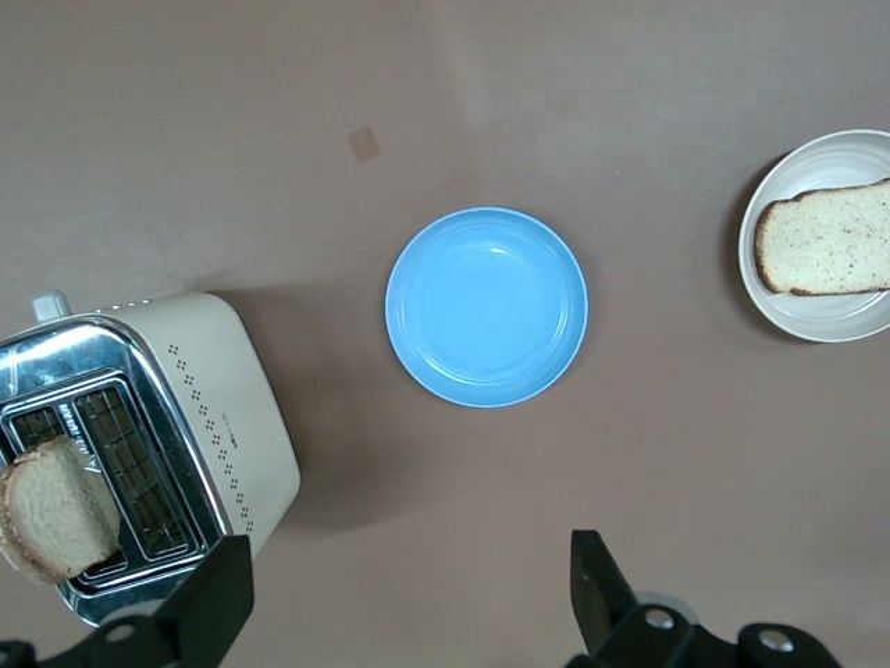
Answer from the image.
How deep is the blue plate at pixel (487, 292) relative to the fingertips, in the gripper's pointing direction?
Answer:
About 0.386 m
How much farther forward along the tool axis is the toaster than the fingertips?
Answer:
About 0.227 m
Right or left: which way to slide the gripper toward the blue plate?
Answer:
Right
In this wrist-cam shot, is the toaster on the left or the right side of the fingers?
Answer:
Left
